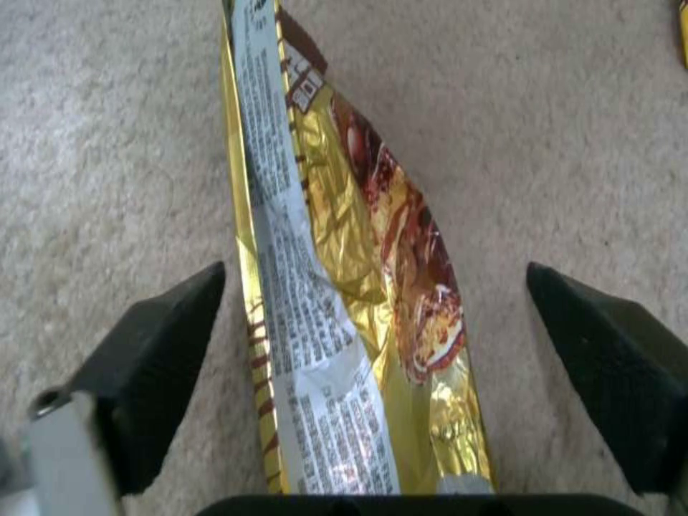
Camera-to-point <143, 76> range (cm)? No need to be exact. Number only. Answer: 16
Tell me the distance from the viewpoint to point <22, 43>. Measure in cm. No need to be exact. Number only. Answer: 17
camera distance: point <26, 104> less than point <54, 270>? Answer: No.
How far do you reckon point <58, 117> is from point <160, 110> (cm)? No need to be exact. Number only. Answer: 5
How far back from the lens is point <52, 211> (cm)? No need to be exact. Number only. Answer: 14
